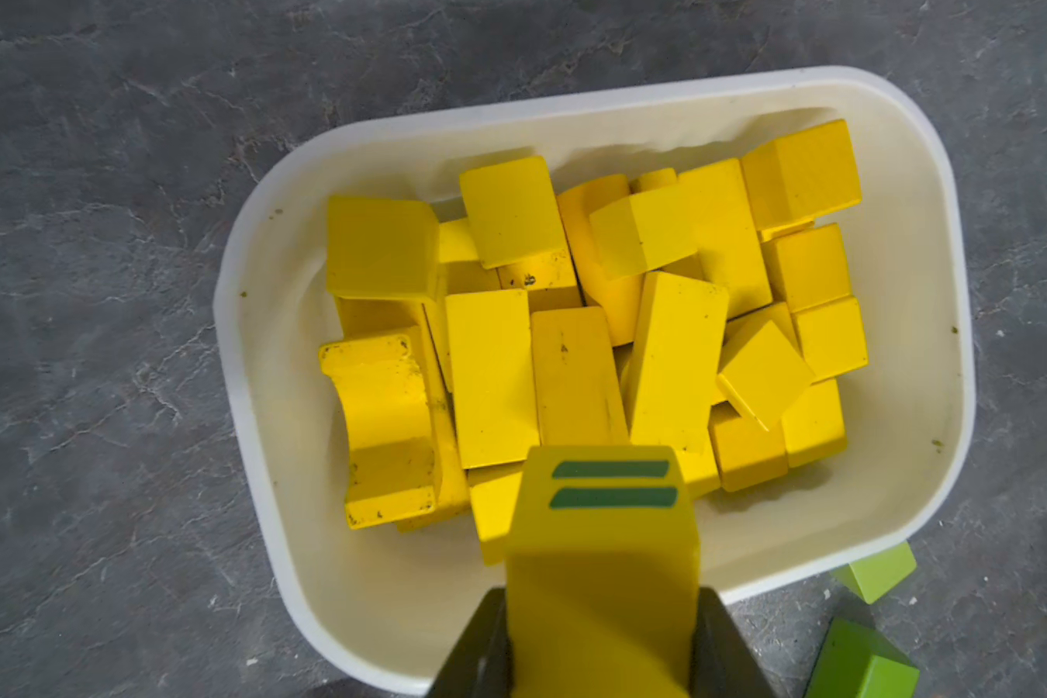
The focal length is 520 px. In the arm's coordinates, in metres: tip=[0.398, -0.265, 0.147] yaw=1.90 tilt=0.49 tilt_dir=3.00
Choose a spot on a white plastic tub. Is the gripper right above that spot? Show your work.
White plastic tub: pixel (380, 592)
Spot straight below the gripper: (596, 619)
Gap right in the picture ≈ -0.053 m
Gap up in the picture ≈ -0.038 m, ignoring height (the point only appears above the landing spot because of the viewpoint)
Picture right, in the arm's axes = (cos(yaw), sin(yaw)) = (cos(1.90), sin(1.90)) = (-0.323, 0.946)
Picture up, in the arm's axes = (-sin(yaw), cos(yaw)) = (-0.946, -0.323)
Move = gap right × picture right + gap up × picture up = -0.053 × (-0.323, 0.946) + (-0.038) × (-0.946, -0.323) = (0.053, -0.038) m
Goal = tip + move = (0.398, -0.265) + (0.053, -0.038) = (0.451, -0.303) m
Distance to move = √(0.053² + (-0.038)²) = 0.065 m
Lined up (within 0.02 m)? 0.065 ≥ 0.02, so no
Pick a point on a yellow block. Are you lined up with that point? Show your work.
Yellow block: pixel (602, 544)
Spot straight below the gripper: (596, 619)
Gap right in the picture ≈ -0.004 m
Gap up in the picture ≈ 0.020 m
Picture right, in the arm's axes = (cos(yaw), sin(yaw)) = (cos(1.90), sin(1.90)) = (-0.323, 0.946)
Picture up, in the arm's axes = (-sin(yaw), cos(yaw)) = (-0.946, -0.323)
Move = gap right × picture right + gap up × picture up = -0.004 × (-0.323, 0.946) + 0.020 × (-0.946, -0.323) = (-0.018, -0.010) m
Goal = tip + move = (0.398, -0.265) + (-0.018, -0.010) = (0.380, -0.275) m
Distance to move = √((-0.018)² + (-0.010)²) = 0.021 m
Lined up (within 0.02 m)? 0.021 ≥ 0.02, so no
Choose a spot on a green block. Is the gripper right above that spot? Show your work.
Green block: pixel (861, 689)
Spot straight below the gripper: (596, 619)
Gap right in the picture ≈ 0.149 m
Gap up in the picture ≈ -0.110 m
Picture right, in the arm's axes = (cos(yaw), sin(yaw)) = (cos(1.90), sin(1.90)) = (-0.323, 0.946)
Picture up, in the arm's axes = (-sin(yaw), cos(yaw)) = (-0.946, -0.323)
Move = gap right × picture right + gap up × picture up = 0.149 × (-0.323, 0.946) + (-0.110) × (-0.946, -0.323) = (0.056, 0.176) m
Goal = tip + move = (0.398, -0.265) + (0.056, 0.176) = (0.454, -0.089) m
Distance to move = √(0.056² + 0.176²) = 0.185 m
Lined up (within 0.02 m)? 0.185 ≥ 0.02, so no
